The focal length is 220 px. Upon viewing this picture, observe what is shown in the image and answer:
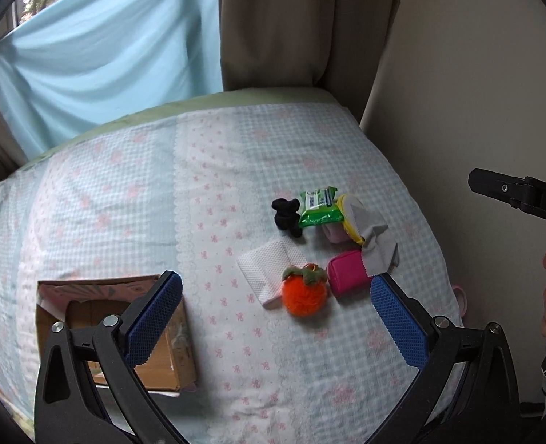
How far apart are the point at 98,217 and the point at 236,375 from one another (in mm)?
465

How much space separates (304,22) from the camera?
473mm

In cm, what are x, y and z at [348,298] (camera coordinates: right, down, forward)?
(13.4, 13.9, 36.9)

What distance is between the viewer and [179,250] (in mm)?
408

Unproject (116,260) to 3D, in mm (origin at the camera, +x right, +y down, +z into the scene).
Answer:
(-329, 86, 385)

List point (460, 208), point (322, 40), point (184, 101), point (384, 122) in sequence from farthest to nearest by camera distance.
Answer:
point (384, 122), point (184, 101), point (322, 40), point (460, 208)

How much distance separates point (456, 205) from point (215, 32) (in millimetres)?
1027

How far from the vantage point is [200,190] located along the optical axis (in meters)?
0.472

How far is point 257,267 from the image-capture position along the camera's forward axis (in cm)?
38.0

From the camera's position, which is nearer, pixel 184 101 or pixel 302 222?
pixel 302 222

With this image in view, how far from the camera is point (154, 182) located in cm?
48.0

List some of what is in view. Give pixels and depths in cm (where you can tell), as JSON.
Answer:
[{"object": "green packet", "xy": [319, 206], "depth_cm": 38.4}, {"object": "grey cloth", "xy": [377, 238], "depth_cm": 40.3}, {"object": "bed", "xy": [132, 205], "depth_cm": 44.4}, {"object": "white tissue", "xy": [271, 269], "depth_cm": 38.8}, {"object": "black plush toy", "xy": [287, 216], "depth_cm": 41.4}, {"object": "open cardboard box", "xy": [95, 307]}]

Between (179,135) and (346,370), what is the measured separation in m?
0.669

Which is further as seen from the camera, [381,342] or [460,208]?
[460,208]

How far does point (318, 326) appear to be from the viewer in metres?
0.348

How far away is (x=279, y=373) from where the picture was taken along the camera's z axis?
0.306 m

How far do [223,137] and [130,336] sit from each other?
0.559 metres

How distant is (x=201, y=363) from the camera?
0.309 m
